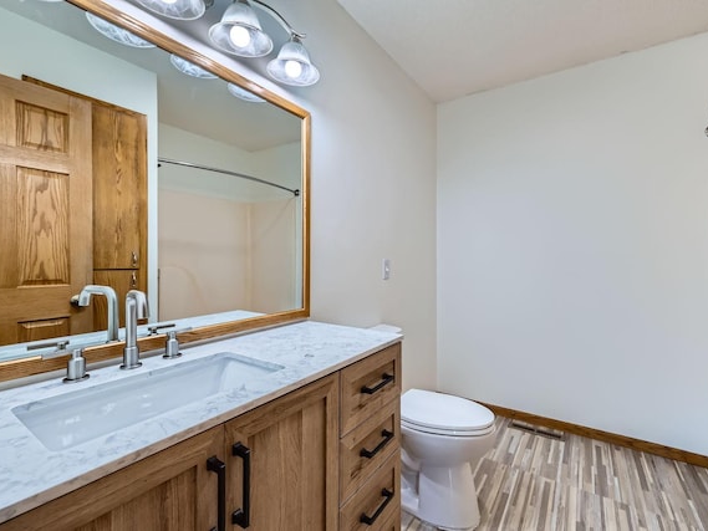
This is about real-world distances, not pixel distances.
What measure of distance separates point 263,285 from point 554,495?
5.66 ft

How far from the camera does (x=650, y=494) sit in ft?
5.31

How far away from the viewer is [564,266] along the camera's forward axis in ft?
7.24

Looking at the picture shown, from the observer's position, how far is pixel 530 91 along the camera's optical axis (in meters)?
2.32

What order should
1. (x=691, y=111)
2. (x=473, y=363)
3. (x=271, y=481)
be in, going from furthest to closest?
(x=473, y=363) → (x=691, y=111) → (x=271, y=481)

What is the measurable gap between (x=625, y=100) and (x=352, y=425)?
2.45 meters

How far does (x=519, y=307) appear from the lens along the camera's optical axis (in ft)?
7.76

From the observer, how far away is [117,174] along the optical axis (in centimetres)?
101

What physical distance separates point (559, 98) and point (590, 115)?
229 mm

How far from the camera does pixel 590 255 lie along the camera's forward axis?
6.97ft

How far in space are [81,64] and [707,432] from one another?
3.18 meters

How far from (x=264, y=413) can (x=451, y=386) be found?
223cm

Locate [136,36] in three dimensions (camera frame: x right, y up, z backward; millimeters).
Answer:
(-628, 664, -1010)

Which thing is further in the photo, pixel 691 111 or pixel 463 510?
pixel 691 111

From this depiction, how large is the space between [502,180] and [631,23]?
3.39 ft

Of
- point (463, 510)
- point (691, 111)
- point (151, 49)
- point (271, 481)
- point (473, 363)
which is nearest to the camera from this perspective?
point (271, 481)

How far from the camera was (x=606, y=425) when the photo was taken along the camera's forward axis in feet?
6.84

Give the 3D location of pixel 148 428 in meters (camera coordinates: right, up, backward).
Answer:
(-0.35, -0.28, -0.59)

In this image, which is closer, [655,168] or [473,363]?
[655,168]

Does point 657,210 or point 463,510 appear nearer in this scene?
point 463,510

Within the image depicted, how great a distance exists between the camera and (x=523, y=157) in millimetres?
2344

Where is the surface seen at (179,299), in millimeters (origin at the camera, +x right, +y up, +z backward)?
(-574, -111, -1149)

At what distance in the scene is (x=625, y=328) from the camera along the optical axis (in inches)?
80.0
